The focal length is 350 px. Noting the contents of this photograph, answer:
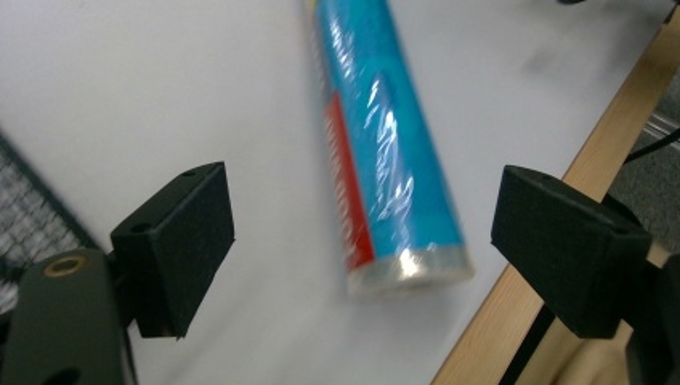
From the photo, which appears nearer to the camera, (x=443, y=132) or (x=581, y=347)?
(x=581, y=347)

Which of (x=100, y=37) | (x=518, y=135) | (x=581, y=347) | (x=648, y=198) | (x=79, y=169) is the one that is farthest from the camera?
(x=648, y=198)

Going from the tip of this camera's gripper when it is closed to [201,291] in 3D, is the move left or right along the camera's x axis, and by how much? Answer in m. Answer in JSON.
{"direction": "left", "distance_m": 0.044}

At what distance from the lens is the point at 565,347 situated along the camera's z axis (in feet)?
0.564

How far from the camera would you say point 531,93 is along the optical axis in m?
0.257

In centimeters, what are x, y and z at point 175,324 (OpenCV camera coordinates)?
(-3.5, 2.8, 7.5)

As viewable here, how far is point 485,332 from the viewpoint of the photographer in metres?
0.184

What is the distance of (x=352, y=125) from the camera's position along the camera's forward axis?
0.177m

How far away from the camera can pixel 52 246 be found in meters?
0.196

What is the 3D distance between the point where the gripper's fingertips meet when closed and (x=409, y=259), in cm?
4.2

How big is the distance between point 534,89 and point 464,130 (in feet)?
0.236

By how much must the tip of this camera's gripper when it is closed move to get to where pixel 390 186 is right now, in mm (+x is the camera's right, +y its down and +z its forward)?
(12, -5, 43)

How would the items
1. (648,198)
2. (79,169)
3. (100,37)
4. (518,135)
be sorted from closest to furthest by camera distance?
(79,169) → (518,135) → (100,37) → (648,198)

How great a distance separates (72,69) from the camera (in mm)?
252

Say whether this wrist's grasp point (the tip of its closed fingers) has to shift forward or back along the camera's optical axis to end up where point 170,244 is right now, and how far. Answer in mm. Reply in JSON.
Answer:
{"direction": "back", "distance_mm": 38}

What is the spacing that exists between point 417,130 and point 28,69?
28.2 centimetres

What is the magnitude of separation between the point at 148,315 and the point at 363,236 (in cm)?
9.5

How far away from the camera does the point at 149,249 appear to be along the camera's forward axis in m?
0.068

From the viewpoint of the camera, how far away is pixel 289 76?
255 millimetres

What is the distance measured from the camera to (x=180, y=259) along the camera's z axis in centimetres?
7.7

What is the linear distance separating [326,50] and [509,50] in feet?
0.523

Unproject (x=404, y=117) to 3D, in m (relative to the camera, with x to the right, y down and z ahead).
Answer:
(0.032, -0.037, 0.172)

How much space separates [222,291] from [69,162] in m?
0.133

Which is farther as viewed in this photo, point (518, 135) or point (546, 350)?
point (518, 135)

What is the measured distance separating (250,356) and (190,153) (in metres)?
0.130

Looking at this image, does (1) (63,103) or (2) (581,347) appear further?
(1) (63,103)

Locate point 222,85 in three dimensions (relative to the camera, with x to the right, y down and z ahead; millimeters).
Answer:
(-85, -77, 249)
